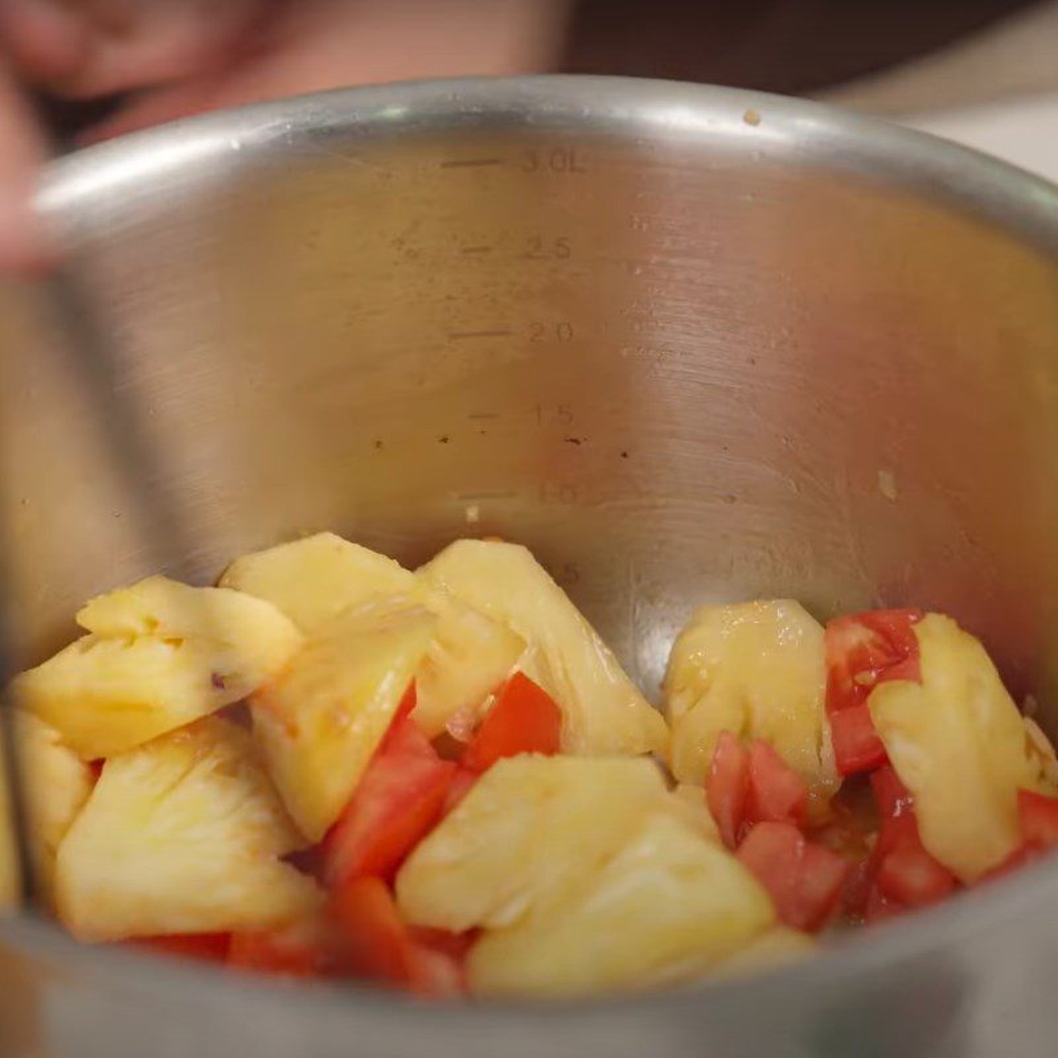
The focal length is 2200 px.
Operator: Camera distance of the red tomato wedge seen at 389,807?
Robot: 37.2 centimeters.
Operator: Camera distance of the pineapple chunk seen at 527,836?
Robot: 35.0 centimeters.
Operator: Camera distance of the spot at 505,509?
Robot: 44.2 centimeters.
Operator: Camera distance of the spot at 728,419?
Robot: 42.4 centimeters.
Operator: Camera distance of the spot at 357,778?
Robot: 37.4 centimeters.
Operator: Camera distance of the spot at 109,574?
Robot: 41.3 centimeters.
